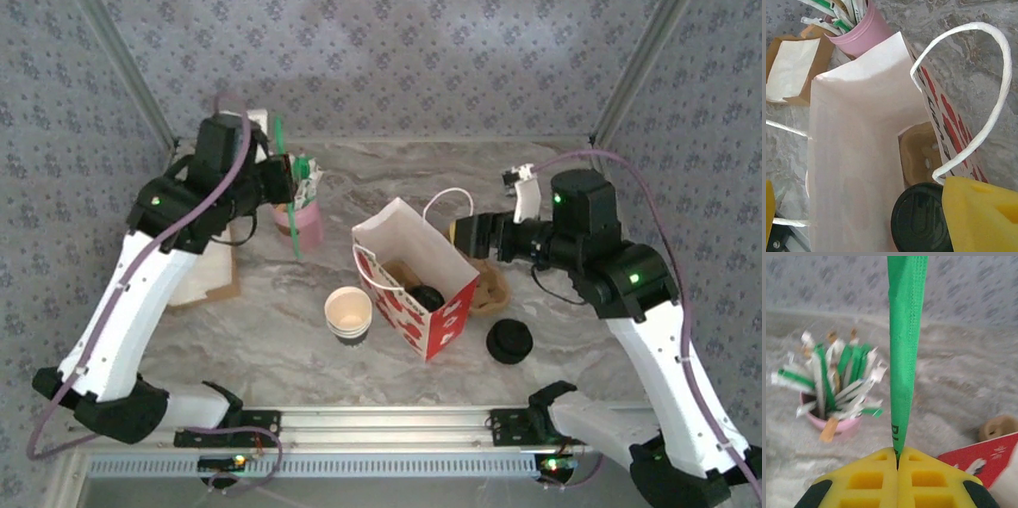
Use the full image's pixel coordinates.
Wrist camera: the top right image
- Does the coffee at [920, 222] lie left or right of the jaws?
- From what I can see, right.
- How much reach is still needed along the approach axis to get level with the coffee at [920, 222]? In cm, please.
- Something like 13 cm.
